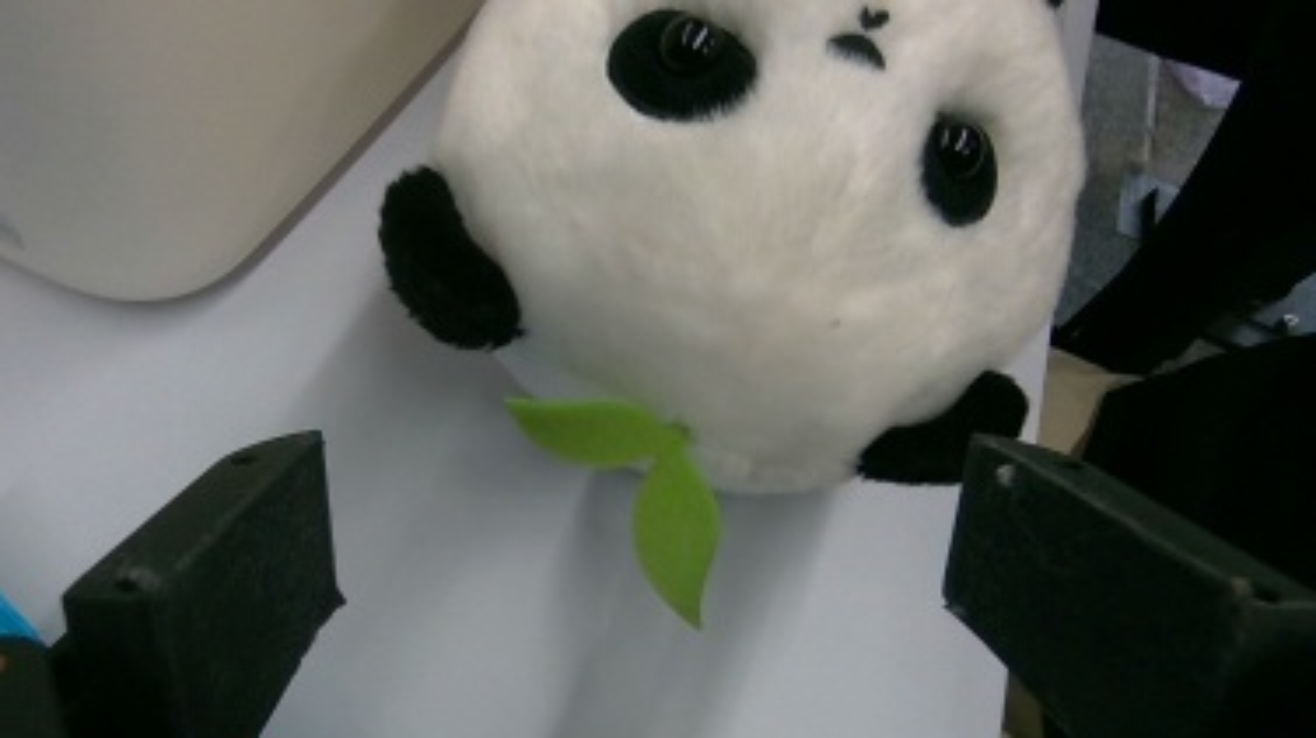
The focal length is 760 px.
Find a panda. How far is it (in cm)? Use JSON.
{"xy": [761, 225], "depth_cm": 12.1}
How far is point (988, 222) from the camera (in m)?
0.136
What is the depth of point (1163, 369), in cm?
52.9
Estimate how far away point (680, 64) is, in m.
0.126
